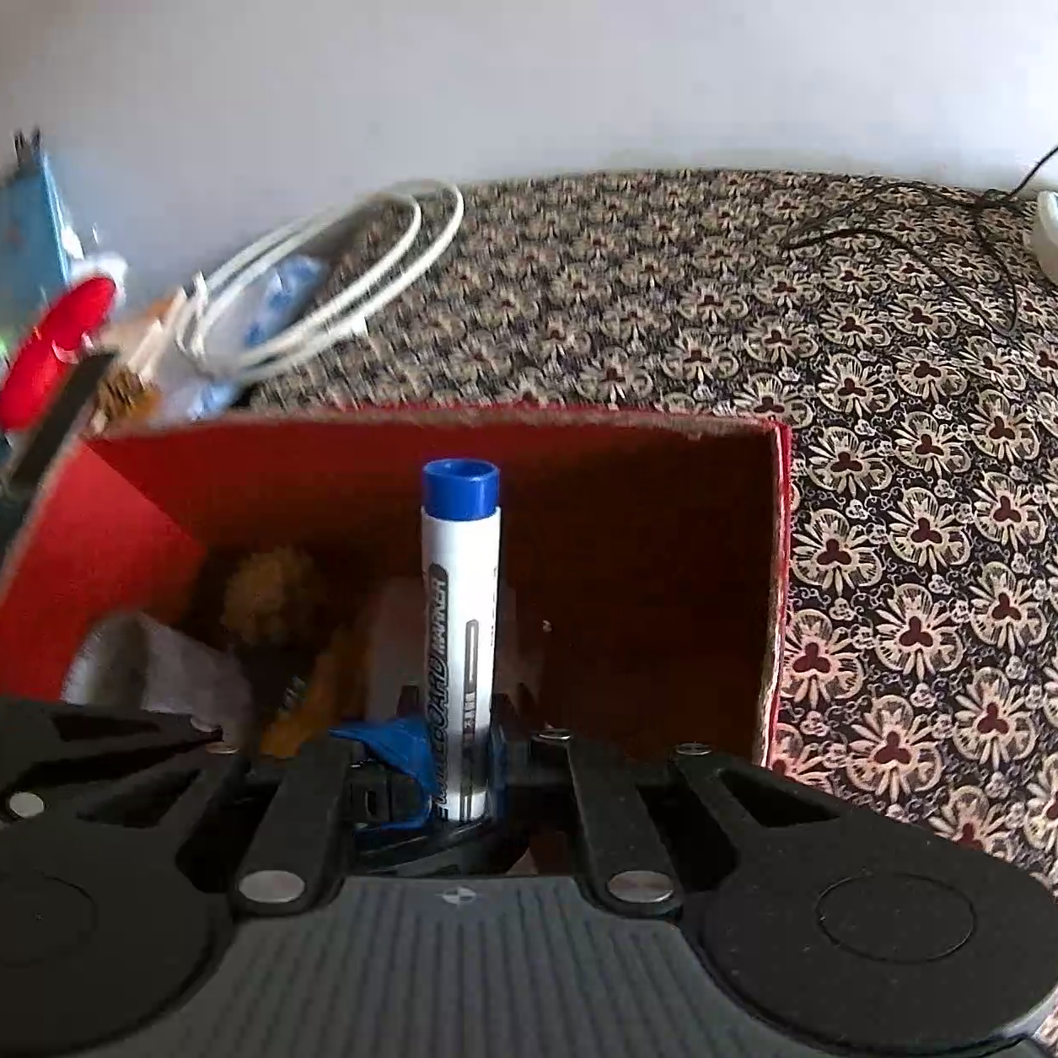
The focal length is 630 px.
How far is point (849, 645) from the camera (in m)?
0.216
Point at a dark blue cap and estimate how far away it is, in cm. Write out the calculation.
Position in the image: (459, 489)
Edges: (423, 489), (498, 489)
Apparent size = 498 - 423 = 75 px
Actual size ≈ 1.1 cm
Distance from the camera = focal length · actual size / apparent size = 630 · 1.1 / 75 = 9.2 cm
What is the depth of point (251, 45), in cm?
39.5
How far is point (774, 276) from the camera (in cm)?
32.2
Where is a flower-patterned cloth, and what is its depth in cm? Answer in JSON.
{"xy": [960, 633], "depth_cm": 19.7}
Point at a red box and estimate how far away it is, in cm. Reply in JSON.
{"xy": [647, 530], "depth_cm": 18.9}
